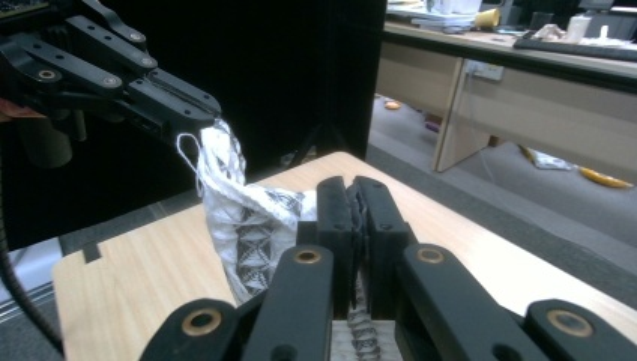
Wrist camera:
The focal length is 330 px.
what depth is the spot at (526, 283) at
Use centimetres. 47.1 centimetres
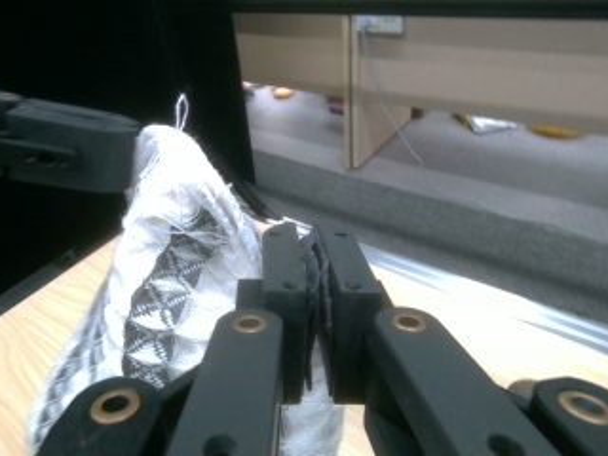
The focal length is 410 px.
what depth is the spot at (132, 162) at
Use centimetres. 14.2 centimetres
